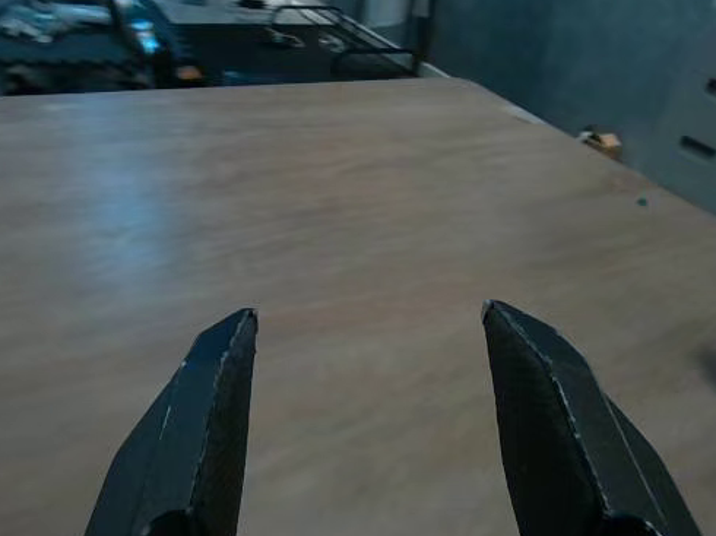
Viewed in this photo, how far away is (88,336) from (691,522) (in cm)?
32.4

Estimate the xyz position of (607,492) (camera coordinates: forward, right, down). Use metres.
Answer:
(0.069, 0.028, 0.025)

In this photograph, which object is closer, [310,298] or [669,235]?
[310,298]

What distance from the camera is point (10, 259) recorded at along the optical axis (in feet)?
1.246

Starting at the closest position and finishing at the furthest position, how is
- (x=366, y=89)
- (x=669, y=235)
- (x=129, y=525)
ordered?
(x=129, y=525), (x=669, y=235), (x=366, y=89)

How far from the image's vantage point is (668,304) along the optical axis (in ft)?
1.416

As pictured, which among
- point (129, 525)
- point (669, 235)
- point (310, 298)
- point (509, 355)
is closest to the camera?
point (129, 525)

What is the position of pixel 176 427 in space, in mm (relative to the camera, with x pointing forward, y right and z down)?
(74, -23, 20)

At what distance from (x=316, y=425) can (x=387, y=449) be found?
0.037m

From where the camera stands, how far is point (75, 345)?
326mm

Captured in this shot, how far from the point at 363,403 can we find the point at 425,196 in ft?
0.849

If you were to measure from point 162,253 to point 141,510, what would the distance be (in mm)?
361

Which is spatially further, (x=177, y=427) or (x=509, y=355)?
(x=509, y=355)

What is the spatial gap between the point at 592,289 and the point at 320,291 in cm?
19.4

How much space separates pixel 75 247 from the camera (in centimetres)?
40.0

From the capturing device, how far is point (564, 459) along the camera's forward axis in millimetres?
77

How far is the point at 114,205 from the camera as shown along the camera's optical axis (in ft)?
1.481

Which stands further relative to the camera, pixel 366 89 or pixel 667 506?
pixel 366 89

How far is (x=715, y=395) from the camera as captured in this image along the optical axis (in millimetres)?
353

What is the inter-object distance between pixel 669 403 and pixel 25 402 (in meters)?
0.339

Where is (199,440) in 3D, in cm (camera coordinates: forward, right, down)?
(7.3, -1.9, 2.1)

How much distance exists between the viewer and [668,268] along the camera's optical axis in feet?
1.555

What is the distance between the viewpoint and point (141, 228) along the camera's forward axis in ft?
1.408
